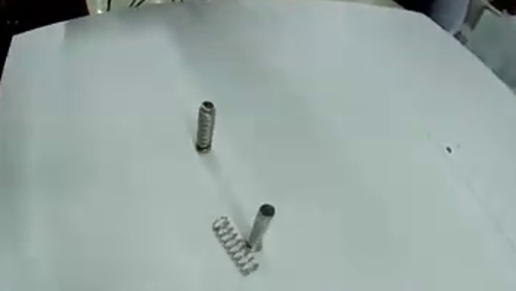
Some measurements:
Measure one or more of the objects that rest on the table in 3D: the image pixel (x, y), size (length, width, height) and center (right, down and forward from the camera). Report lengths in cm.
1. metal pin: [207, 111]; [1.4, 1.2, 5.6]; [-5.0, -1.3, 29.5] cm

